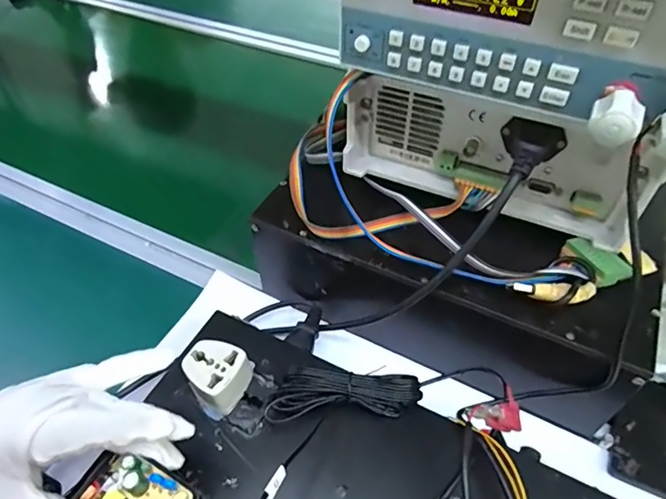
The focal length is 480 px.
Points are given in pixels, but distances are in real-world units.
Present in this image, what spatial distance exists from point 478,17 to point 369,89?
11.1 cm

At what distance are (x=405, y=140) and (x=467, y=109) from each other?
0.058 m

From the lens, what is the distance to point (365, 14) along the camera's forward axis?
0.906ft

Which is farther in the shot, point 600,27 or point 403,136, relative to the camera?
point 403,136

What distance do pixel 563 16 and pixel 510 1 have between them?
2.7 centimetres

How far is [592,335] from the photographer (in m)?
0.308

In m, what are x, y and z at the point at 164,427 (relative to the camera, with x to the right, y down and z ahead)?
(-0.088, 0.093, 0.248)

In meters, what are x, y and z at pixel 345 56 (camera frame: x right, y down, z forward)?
(0.008, -0.122, 0.299)

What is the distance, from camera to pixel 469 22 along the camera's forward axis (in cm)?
25.5

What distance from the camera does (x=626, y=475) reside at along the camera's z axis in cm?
34.5

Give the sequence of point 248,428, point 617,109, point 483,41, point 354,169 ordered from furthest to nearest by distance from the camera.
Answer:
point 354,169, point 248,428, point 483,41, point 617,109

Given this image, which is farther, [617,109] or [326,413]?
[326,413]

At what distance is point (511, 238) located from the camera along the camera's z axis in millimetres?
394

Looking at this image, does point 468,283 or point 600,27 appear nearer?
point 600,27

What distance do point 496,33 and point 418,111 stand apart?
0.335 ft

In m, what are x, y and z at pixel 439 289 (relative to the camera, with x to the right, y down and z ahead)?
(0.074, 0.028, 0.333)

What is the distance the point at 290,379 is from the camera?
326mm

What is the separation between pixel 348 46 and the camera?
11.57 inches

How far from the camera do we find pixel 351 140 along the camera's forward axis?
0.378 meters

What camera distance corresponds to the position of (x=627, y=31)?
0.729ft

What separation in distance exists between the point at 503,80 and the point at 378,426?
232 mm

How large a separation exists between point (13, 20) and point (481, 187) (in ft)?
3.823

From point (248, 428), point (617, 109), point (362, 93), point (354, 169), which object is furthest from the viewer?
point (354, 169)
